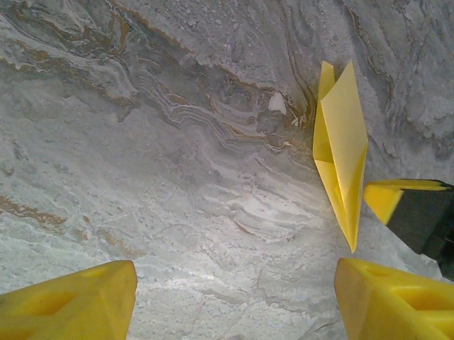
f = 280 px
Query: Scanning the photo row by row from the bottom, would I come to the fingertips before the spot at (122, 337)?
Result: no
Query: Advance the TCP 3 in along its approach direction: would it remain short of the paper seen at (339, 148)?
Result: yes
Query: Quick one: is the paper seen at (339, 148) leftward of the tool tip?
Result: no
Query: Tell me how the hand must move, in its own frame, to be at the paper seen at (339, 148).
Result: right: 3.9 in, down: 0.9 in and forward: 6.9 in
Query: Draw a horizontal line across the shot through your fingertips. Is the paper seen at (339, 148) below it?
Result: no
